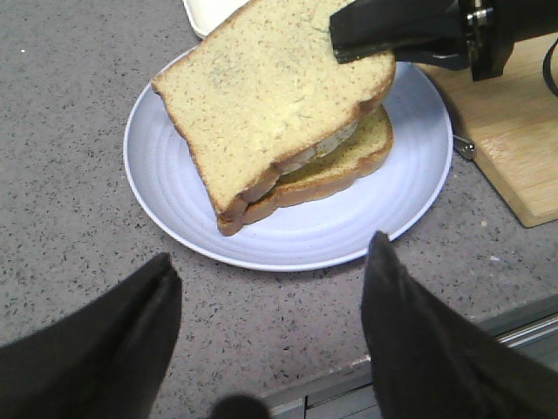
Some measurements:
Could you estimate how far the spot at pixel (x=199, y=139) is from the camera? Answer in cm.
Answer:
26.8
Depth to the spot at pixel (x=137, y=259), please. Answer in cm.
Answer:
27.8
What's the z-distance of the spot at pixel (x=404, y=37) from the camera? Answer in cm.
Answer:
23.1
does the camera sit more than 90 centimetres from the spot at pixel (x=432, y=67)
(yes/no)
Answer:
No.
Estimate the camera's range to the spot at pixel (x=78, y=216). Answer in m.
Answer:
0.299
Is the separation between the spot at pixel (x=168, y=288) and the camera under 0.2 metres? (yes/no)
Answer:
Yes.
